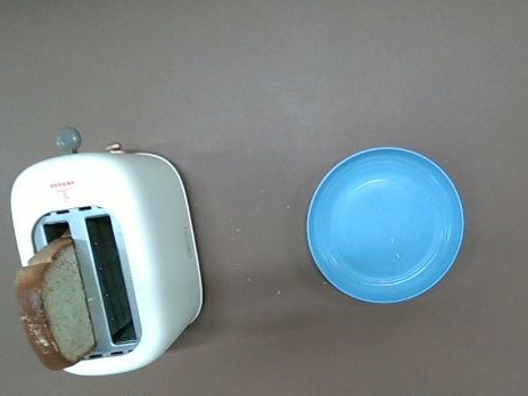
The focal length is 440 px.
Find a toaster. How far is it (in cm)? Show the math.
Pixel: (120, 200)
Opposite edges: (88, 152), (131, 370)
Size in the image = √((131 - 88)² + (370 - 152)²) = 222 px
Physical size ≈ 21.8 cm
Depth = focal length · physical size / size in the image = 440 · 21.8 / 222 = 43.2 cm
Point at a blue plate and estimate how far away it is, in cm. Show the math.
Pixel: (386, 211)
Opposite edges: (307, 224), (463, 224)
Size in the image = 463 - 307 = 156 px
Physical size ≈ 19.8 cm
Depth = focal length · physical size / size in the image = 440 · 19.8 / 156 = 55.8 cm
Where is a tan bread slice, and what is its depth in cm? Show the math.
Pixel: (49, 288)
Opposite edges: (40, 250), (67, 366)
Size in the image = √((67 - 40)² + (366 - 250)²) = 119 px
Physical size ≈ 10.4 cm
Depth = focal length · physical size / size in the image = 440 · 10.4 / 119 = 38.5 cm
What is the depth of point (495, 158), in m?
0.57
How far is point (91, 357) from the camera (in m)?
0.44
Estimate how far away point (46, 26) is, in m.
0.54
